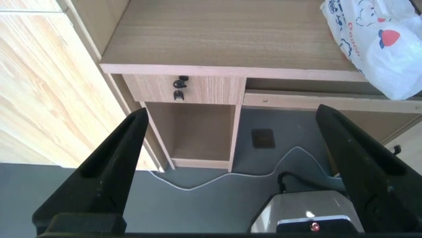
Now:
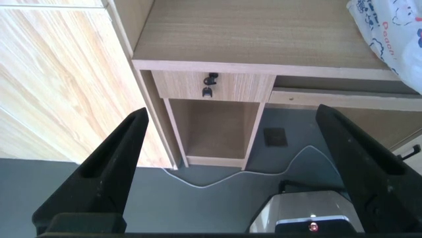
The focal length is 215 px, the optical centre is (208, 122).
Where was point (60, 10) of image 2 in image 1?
[19, 15]
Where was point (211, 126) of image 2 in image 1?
[197, 128]
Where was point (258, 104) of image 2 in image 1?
[233, 106]
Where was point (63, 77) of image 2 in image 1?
[34, 81]
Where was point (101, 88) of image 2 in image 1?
[73, 92]
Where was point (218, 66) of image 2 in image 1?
[187, 69]
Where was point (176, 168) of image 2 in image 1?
[162, 171]
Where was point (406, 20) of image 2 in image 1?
[369, 21]
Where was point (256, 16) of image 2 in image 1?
[229, 18]
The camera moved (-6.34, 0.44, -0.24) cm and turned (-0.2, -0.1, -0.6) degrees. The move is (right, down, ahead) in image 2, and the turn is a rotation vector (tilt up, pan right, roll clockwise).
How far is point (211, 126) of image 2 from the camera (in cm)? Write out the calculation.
In image 1: (197, 128)
Lens distortion: small
Without the rotation = (197, 128) rotated by (0.2, 0.1, 0.6) degrees = (197, 127)
Parallax in x = 197 - 211 = -14 px
Pixels from centre = 197 - 208 = -11 px
Depth = (focal length * move right - pixels from centre * move ahead) / parallax = (215 * (-6.34) - (-11) * (-0.24)) / (-14) = (-1363.1 - 2.64) / (-14) = -1365.74 / (-14) = 97.6 cm
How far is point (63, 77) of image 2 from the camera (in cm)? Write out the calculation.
In image 1: (34, 81)
Lens distortion: small
Without the rotation = (34, 81) rotated by (0.2, 0.1, 0.6) degrees = (35, 78)
Parallax in x = 35 - 63 = -28 px
Pixels from centre = 35 - 208 = -173 px
Depth = (focal length * move right - pixels from centre * move ahead) / parallax = (215 * (-6.34) - (-173) * (-0.24)) / (-28) = (-1363.1 - 41.52) / (-28) = -1404.62 / (-28) = 50.2 cm
